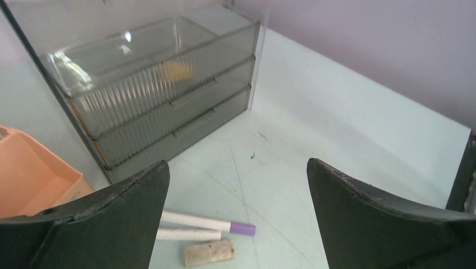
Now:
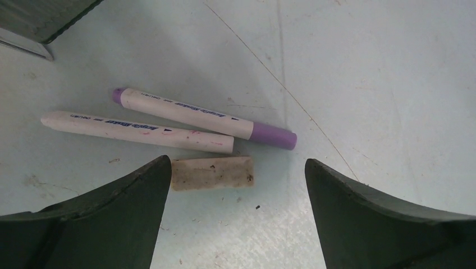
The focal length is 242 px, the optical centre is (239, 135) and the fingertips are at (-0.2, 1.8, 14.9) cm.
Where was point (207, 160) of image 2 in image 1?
[206, 243]
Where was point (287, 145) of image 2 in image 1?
[251, 232]
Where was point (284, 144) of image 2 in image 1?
[249, 232]
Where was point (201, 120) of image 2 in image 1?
[202, 223]
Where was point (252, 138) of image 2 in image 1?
[231, 230]
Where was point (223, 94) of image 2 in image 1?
[213, 210]
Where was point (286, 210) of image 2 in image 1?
out of view
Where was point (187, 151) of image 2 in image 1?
[194, 241]
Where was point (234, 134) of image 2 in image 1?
[220, 228]
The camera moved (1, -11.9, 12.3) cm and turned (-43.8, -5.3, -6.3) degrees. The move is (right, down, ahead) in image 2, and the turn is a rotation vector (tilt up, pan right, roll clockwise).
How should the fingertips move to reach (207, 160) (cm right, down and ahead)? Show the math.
In image 1: (206, 243)
Lens distortion: small
Without the rotation = (206, 243) rotated by (43.8, 5.3, 6.3) degrees = (229, 45)
Shift in y = 45 - 160 = -115 px
Pixels from centre = 45 - 135 = -90 px
Depth = (focal length * move down - pixels from centre * move ahead) / shift = (242 * (-11.9) - (-90) * 12.3) / (-115) = (-2879.8 - (-1107)) / (-115) = -1772.8 / (-115) = 15.4 cm
Right of the camera = (x - centre x) * depth / focal length = (207 - 239) * 15.4 / 242 = -2.0 cm
Down from the camera = (y - centre y) * depth / focal length = (160 - 135) * 15.4 / 242 = 1.6 cm
Offset = (right, down, depth) - fingertips = (-2.0, 1.6, 15.4) - (-0.2, 1.8, 14.9) = (-1.8, -0.2, 0.5) cm
Is that point where the fingertips would close? yes
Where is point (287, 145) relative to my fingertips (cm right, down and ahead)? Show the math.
In image 1: (251, 232)
Lens distortion: small
Without the rotation = (251, 232) rotated by (43.8, 5.3, 6.3) degrees = (275, 40)
Shift in y = 40 - 145 = -105 px
Pixels from centre = 40 - 135 = -95 px
Depth = (focal length * move down - pixels from centre * move ahead) / shift = (242 * (-11.9) - (-95) * 12.3) / (-105) = (-2879.8 - (-1168.5)) / (-105) = -1711.3 / (-105) = 16.3 cm
Right of the camera = (x - centre x) * depth / focal length = (287 - 239) * 16.3 / 242 = 3.2 cm
Down from the camera = (y - centre y) * depth / focal length = (145 - 135) * 16.3 / 242 = 0.7 cm
Offset = (right, down, depth) - fingertips = (3.2, 0.7, 16.3) - (-0.2, 1.8, 14.9) = (3.4, -1.1, 1.4) cm
Is that point where the fingertips would close? no
